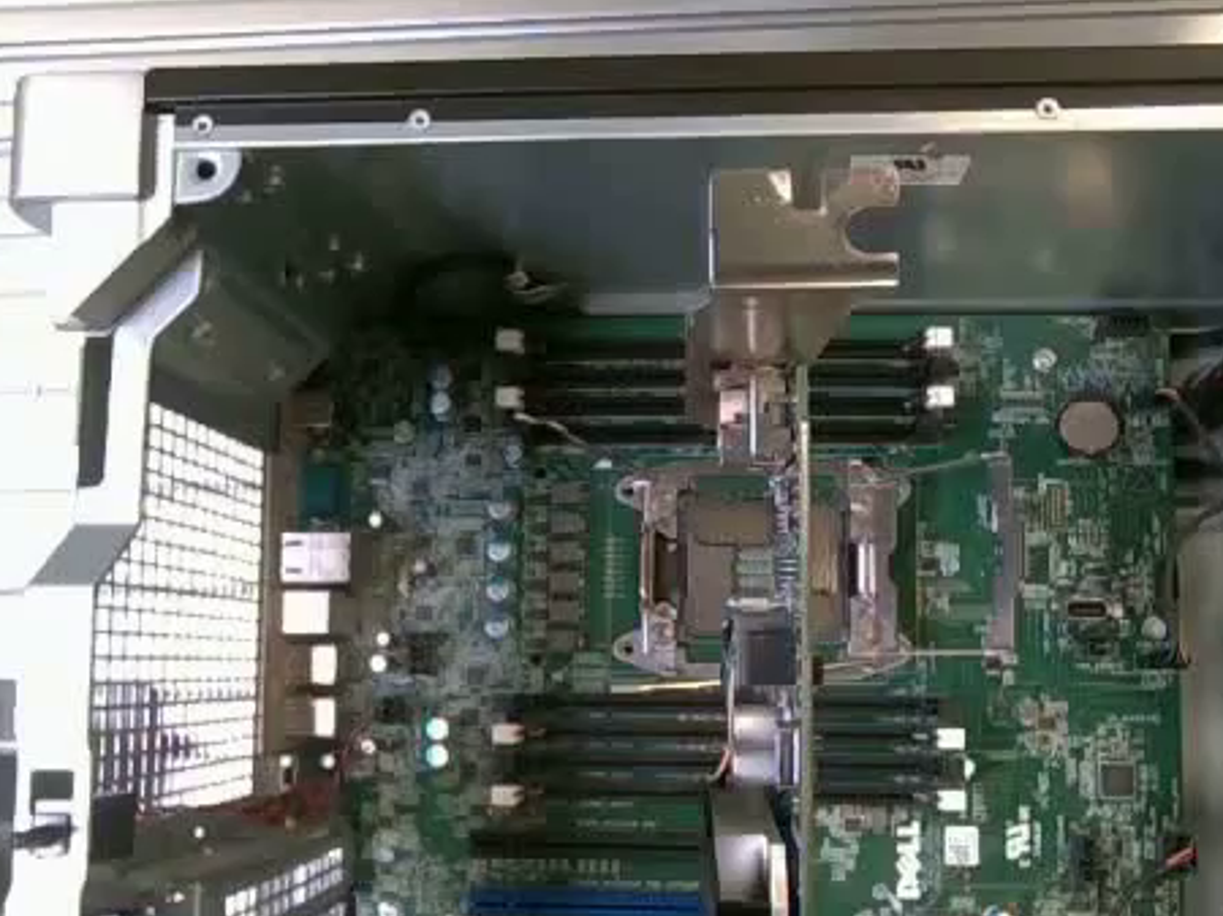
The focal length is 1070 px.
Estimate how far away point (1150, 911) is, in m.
0.35
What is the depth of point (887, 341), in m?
0.37
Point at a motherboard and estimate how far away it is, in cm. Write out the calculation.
Pixel: (547, 534)
Edges: (327, 717), (1178, 717)
Apparent size = 1178 − 327 = 851 px
Physical size ≈ 28.9 cm
Distance = focal length × physical size / apparent size = 1070 × 28.9 / 851 = 36.3 cm
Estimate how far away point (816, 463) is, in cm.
37.2
